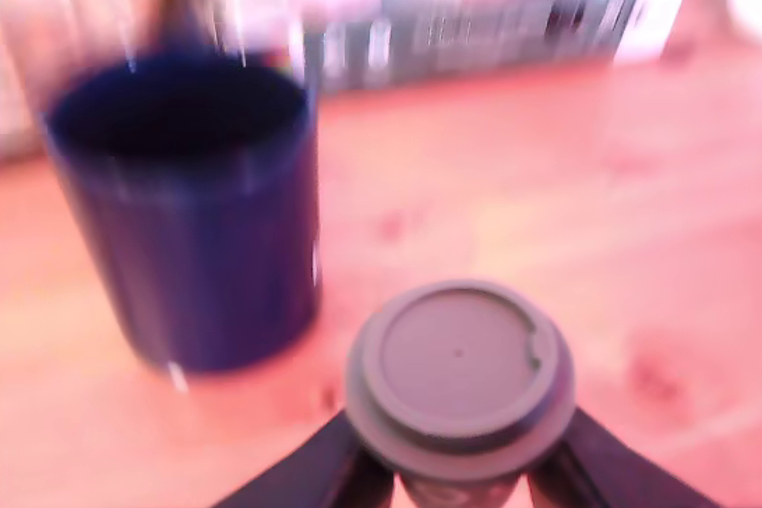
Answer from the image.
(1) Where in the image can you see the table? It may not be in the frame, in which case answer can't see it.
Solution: [708, 261]
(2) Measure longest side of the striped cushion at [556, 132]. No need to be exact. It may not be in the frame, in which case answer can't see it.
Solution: can't see it
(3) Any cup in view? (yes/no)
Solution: yes
